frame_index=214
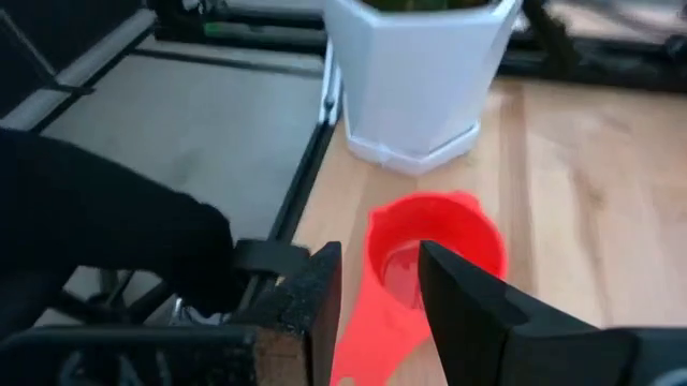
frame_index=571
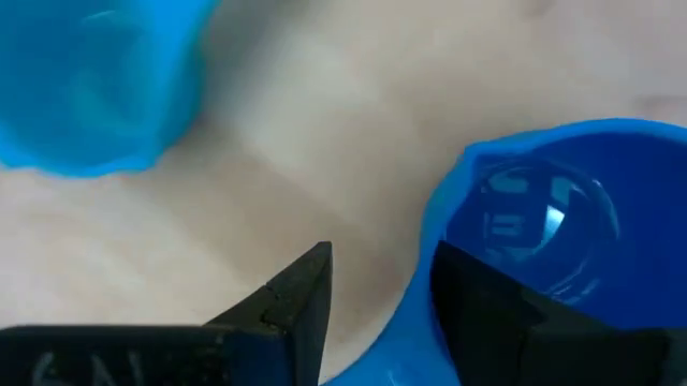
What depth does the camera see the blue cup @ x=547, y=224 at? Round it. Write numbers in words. Twelve centimetres
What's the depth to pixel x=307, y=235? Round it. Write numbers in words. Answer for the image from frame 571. Fourteen centimetres
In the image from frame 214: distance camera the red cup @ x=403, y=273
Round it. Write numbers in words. Twenty-five centimetres
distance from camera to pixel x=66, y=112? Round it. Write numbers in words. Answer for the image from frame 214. One hundred seventy centimetres
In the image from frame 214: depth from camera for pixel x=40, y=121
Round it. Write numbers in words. One hundred sixty-nine centimetres
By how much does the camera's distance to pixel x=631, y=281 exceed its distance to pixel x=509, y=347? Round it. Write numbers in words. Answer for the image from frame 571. Five centimetres
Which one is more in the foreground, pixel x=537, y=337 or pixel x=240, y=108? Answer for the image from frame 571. Pixel x=537, y=337
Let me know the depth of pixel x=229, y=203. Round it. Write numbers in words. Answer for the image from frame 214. One hundred thirty centimetres
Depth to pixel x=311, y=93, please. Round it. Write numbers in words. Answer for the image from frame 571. Twelve centimetres
